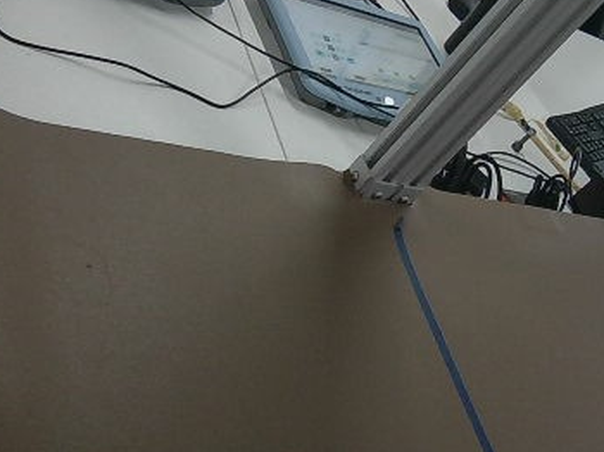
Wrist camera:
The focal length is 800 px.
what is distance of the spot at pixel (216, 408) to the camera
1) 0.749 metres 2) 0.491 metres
2
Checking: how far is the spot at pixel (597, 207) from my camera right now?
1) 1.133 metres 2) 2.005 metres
1
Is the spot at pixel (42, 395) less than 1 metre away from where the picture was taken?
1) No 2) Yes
2
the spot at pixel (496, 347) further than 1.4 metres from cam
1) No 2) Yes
1
